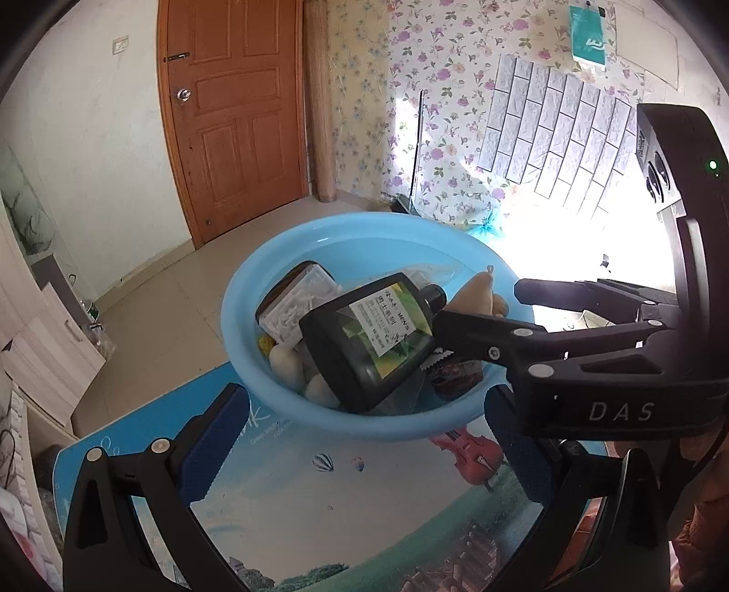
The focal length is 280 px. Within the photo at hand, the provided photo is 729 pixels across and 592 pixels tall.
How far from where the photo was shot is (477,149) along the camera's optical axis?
3.496ft

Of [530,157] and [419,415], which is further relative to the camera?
[530,157]

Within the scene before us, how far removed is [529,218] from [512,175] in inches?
8.39

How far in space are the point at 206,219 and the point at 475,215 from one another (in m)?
1.455

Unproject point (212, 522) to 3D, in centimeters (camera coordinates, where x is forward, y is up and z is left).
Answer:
(14.9, -17.6, 12.5)

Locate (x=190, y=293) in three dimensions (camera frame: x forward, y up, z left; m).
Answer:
(1.133, 0.057, 0.826)

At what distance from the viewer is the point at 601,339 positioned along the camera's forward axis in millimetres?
67

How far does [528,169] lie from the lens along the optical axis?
962mm

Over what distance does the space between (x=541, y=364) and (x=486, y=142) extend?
1303 mm

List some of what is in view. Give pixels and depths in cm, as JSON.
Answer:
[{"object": "white swab box", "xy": [296, 305], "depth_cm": 15.1}, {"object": "black bottle", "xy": [369, 346], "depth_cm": 14.7}, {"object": "table mat", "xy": [365, 501], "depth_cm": 17.7}, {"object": "light blue basin", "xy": [237, 292], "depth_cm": 21.0}]

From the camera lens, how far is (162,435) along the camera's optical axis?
0.653 feet

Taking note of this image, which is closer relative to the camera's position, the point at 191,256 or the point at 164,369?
the point at 164,369

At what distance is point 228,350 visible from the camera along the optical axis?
0.167 meters

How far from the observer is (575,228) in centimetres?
94.7

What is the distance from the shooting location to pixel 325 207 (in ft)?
5.702

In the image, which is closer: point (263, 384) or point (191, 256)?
point (263, 384)

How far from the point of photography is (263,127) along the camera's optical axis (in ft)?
4.306

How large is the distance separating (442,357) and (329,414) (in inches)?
3.79
